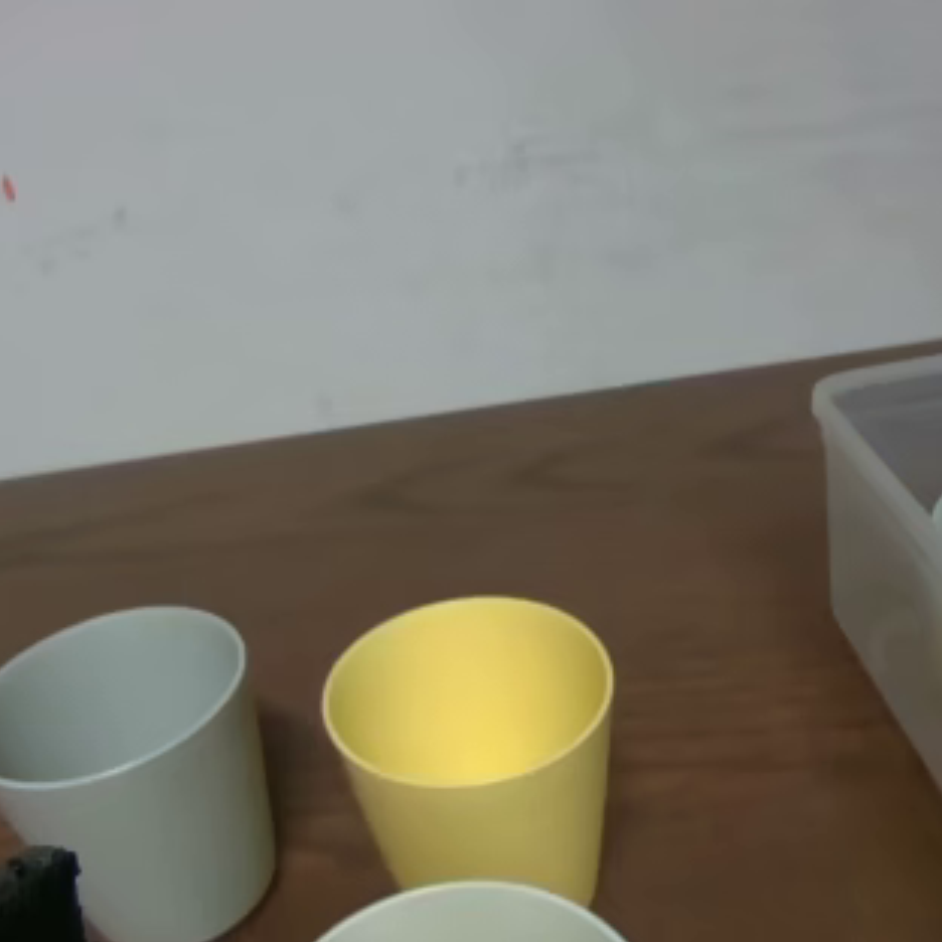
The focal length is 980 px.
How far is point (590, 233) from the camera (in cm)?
54.9
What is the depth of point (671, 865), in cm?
30.4
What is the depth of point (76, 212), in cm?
51.3
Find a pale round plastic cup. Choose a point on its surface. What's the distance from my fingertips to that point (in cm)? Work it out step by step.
Where the fingertips would meet: pixel (523, 893), depth ≈ 9.5 cm
Pale round plastic cup: pixel (107, 735), depth ≈ 30.6 cm
Ahead = object depth - fingertip depth = 30.6 - 9.5 = 21.1 cm
Right of the fingertips ≈ -13.3 cm
Down from the fingertips ≈ 2.6 cm
Distance = √(ahead² + right² + down²) = √(21.1² + (-13.3)² + 2.6²) = 25.1 cm
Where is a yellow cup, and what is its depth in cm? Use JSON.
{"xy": [469, 692], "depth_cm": 30.0}
